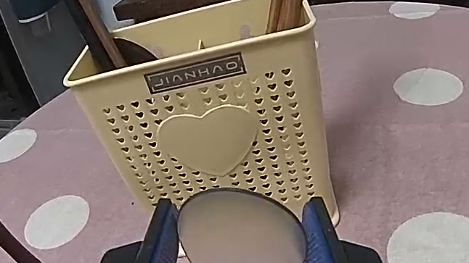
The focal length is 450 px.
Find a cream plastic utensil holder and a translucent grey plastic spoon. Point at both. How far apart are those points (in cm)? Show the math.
Cream plastic utensil holder: pixel (225, 115), depth ≈ 24.5 cm
Translucent grey plastic spoon: pixel (241, 239), depth ≈ 12.0 cm
Difference in the image plane ≈ 3.1 cm
Depth difference = 24.5 - 12.0 = 12.5 cm
Distance = sqrt(difference in the image plane^2 + depth difference^2) = sqrt(3.1^2 + 12.5^2) = 12.9 cm
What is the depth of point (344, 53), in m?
0.514
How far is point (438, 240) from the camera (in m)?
0.264
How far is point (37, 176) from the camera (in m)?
0.445
